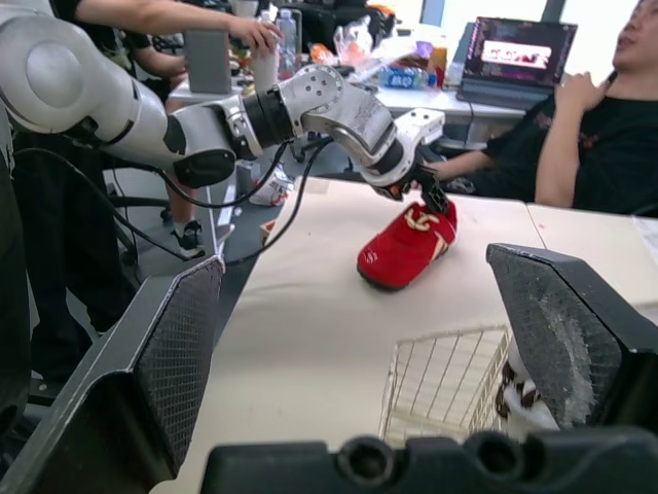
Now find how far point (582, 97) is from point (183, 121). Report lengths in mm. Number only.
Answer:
880
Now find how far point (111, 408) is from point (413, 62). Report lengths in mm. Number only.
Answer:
1502
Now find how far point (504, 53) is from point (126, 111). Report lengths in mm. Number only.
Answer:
1318
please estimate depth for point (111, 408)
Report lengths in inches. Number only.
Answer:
2.4
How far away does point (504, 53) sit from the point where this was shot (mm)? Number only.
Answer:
1282
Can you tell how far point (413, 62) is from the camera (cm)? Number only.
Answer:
136.9
